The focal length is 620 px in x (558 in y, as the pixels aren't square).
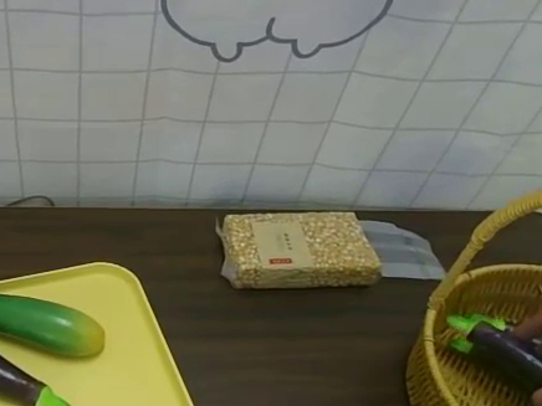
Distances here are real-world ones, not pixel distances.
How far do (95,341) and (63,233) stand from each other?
0.186 m

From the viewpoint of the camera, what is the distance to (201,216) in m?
0.798

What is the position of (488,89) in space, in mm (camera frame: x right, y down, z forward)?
(214, -130, 715)

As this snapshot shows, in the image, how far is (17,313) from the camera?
572 millimetres

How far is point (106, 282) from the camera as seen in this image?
63.8cm

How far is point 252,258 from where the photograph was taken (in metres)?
0.675

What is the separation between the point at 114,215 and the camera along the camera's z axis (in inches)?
30.20

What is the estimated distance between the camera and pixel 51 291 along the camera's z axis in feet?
1.982

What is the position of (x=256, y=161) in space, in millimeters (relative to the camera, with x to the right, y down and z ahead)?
(-19, -54, 752)

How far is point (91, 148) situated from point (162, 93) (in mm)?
117

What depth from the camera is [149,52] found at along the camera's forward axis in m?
0.599

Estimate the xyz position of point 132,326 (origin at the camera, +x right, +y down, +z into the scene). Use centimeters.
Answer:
(-13.6, 13.7, 60.2)

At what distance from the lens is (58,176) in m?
0.721

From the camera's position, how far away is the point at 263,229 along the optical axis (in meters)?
0.712
